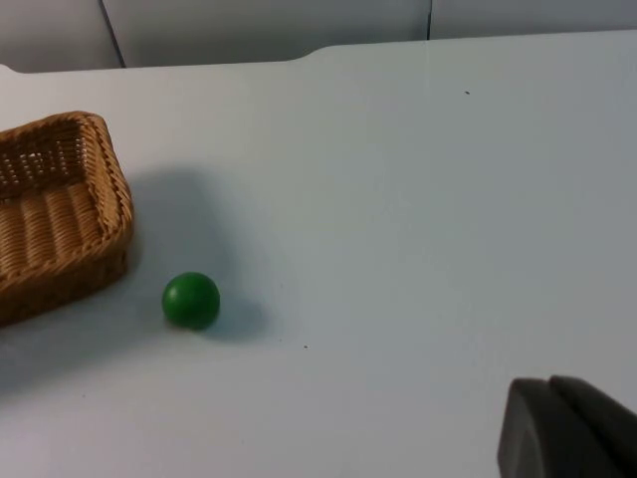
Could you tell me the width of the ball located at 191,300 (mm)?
44 millimeters
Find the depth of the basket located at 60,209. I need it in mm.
About 572 millimeters.
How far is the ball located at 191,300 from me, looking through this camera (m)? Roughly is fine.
That's 0.46 meters.
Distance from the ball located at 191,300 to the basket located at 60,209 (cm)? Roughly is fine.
It comes to 20 centimeters.
